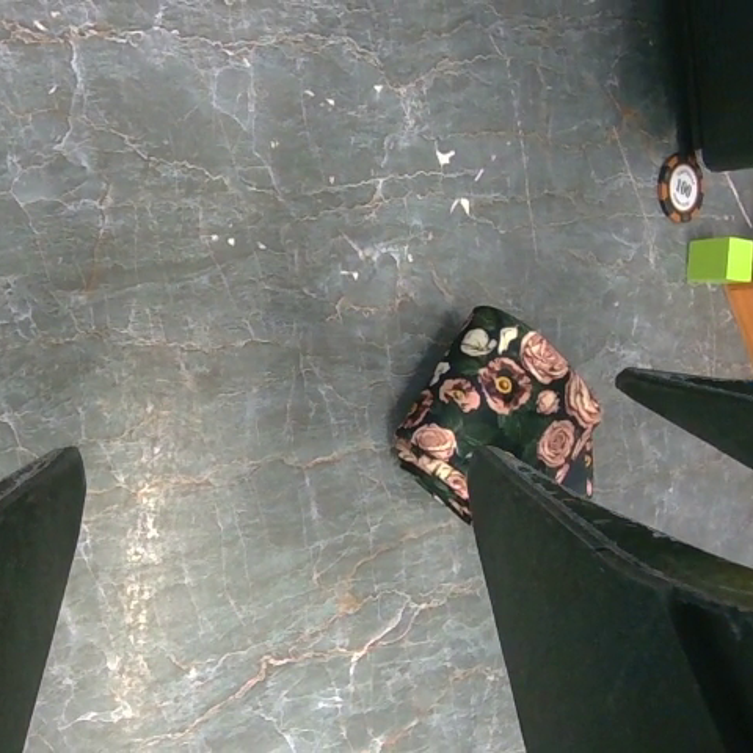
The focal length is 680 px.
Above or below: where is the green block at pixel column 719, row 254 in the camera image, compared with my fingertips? above
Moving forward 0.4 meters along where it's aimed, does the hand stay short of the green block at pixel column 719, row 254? no
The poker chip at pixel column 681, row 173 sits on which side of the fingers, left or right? right
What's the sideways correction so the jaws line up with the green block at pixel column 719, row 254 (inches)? 10.2 inches to the right
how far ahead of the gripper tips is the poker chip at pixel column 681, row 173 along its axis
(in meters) 0.262 meters
